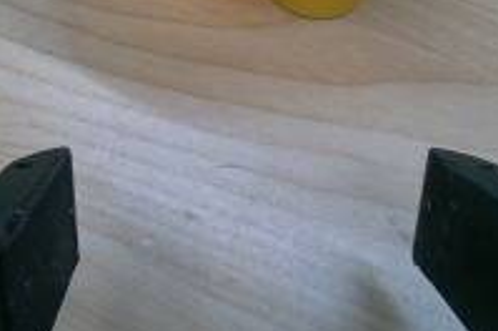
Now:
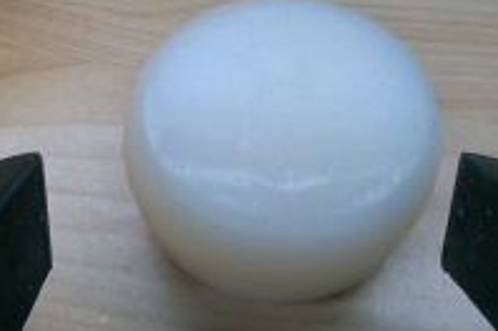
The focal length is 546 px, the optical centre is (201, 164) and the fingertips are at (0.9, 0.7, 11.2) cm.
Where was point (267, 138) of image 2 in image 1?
out of view
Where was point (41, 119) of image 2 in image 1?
[477, 143]
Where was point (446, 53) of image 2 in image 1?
out of view
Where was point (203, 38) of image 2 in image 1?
out of view
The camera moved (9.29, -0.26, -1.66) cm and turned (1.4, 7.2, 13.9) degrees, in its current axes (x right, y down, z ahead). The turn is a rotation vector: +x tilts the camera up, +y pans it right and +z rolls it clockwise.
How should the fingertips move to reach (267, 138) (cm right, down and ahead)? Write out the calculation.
Same point in image 1: out of view, so can't triangulate
Depth by eye ≈ 10.5 cm
Right of the camera = (x - centre x) · depth / focal length = (267 - 201) · 10.5 / 546 = 1.3 cm
Down from the camera = (y - centre y) · depth / focal length = (138 - 164) · 10.5 / 546 = -0.5 cm
From the fingertips = (right, down, depth) - fingertips = (1.3, -0.5, 10.5) - (0.9, 0.7, 11.2) = (0.4, -1.2, -0.7) cm
If I closed now, would that point be between the fingertips? maybe
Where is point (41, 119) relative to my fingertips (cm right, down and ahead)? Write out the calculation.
Same point in image 1: (477, 143)
Lens distortion: small
Without the rotation = (477, 143) rotated by (-1.4, -7.2, -13.9) degrees = (385, 103)
Disparity in x = 385 - 41 = 344 px
Pixels from centre = 385 - 201 = 184 px
Depth = (focal length · move right - pixels from centre · move ahead) / disparity = (546 · 9.29 - 184 · (-1.66)) / 344 = (5072.34 - (-305.44)) / 344 = 5377.78 / 344 = 15.6 cm
Right of the camera = (x - centre x) · depth / focal length = (41 - 201) · 15.6 / 546 = -4.6 cm
Down from the camera = (y - centre y) · depth / focal length = (119 - 164) · 15.6 / 546 = -1.3 cm
From the fingertips = (right, down, depth) - fingertips = (-4.6, -1.3, 15.6) - (0.9, 0.7, 11.2) = (-5.5, -2.0, 4.4) cm
If I closed now, would that point be between the fingertips? no
